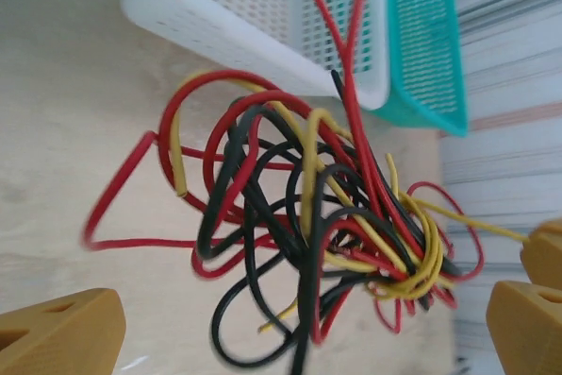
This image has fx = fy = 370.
I need to line up with the white basket at pixel 269,22. How far sideways?
A. left by 0.035 m B. right by 0.035 m
Answer: A.
For the tool to point directly at the white basket at pixel 269,22, does it move up or down in the camera picture?
A. down B. up
Answer: B.
Tell me how much farther the gripper must advance to line up with the white basket at pixel 269,22.
A. 0.357 m B. 0.163 m C. 0.783 m
Answer: A.
